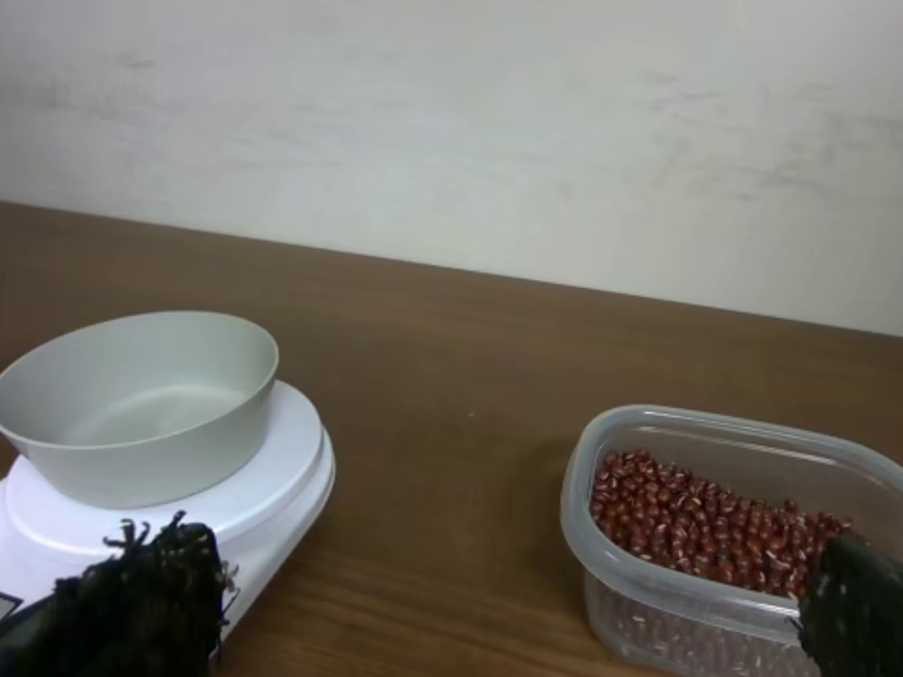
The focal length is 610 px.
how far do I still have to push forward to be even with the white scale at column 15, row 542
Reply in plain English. To be level with the white scale at column 15, row 542, the gripper must still advance 13 centimeters.
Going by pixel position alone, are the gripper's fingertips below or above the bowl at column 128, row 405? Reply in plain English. The gripper's fingertips appear below the bowl at column 128, row 405 in the camera image.
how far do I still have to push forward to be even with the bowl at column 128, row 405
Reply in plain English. To be level with the bowl at column 128, row 405, the gripper must still advance 21 centimeters.
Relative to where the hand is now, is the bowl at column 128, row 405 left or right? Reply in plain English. With respect to the fingers, the bowl at column 128, row 405 is located on the left.
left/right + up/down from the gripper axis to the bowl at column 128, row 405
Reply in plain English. To line the gripper up with the bowl at column 128, row 405 in its own frame, it should move 22 centimeters left and 10 centimeters down.
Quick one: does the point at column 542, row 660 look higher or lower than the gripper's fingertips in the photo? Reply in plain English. The point at column 542, row 660 is lower in the photo.
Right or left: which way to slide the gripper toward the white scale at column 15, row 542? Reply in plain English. Horizontally, the white scale at column 15, row 542 is offset from the gripper to the left.
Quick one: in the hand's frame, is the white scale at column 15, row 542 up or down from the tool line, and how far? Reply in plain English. For the arm to point straight at the white scale at column 15, row 542, its up/down shift in gripper coordinates is 12 centimeters down.
